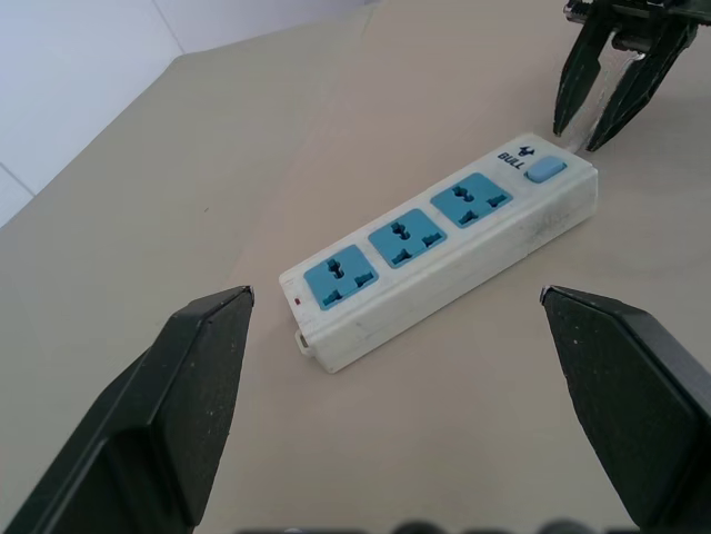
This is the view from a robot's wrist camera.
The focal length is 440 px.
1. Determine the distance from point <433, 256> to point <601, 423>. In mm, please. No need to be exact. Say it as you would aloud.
One hundred forty-six millimetres.
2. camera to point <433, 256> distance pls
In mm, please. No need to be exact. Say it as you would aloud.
Two hundred twenty-two millimetres.
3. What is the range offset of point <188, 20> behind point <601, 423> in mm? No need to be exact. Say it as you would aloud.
Seven hundred thirty-eight millimetres.
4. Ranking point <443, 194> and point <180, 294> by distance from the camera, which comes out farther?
Point <180, 294>.
